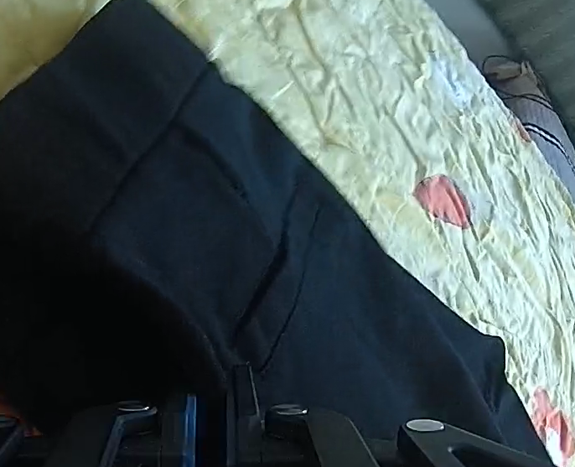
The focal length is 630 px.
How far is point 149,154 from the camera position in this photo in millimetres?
170

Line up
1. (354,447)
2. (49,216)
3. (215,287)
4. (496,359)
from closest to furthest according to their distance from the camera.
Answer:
(354,447)
(49,216)
(215,287)
(496,359)

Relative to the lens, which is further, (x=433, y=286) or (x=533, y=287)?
(x=533, y=287)

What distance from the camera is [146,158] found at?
16.9cm

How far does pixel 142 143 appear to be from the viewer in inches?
6.68

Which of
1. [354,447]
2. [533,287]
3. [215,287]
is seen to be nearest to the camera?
[354,447]

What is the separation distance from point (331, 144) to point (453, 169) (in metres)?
0.193

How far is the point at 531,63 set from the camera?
146.4cm

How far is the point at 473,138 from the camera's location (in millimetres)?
596

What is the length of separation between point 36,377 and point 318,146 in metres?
0.231

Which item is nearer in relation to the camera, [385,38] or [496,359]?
[496,359]

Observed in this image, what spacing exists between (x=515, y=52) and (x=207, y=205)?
1491mm

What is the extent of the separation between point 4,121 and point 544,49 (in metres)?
1.538

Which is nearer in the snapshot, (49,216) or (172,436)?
(172,436)

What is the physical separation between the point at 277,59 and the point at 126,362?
0.248 meters

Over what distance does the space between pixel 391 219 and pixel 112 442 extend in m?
0.296

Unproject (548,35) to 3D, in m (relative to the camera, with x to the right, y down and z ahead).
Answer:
(0.659, -0.485, 1.413)

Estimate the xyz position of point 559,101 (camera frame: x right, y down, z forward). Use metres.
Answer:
(0.717, -0.339, 1.506)

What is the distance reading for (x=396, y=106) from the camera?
47.0 centimetres

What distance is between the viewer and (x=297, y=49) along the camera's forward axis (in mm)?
380

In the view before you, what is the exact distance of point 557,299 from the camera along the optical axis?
584 mm

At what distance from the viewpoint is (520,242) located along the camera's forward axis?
0.558 metres

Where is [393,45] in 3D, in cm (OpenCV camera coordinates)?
(9.8, -16.8, 54.4)
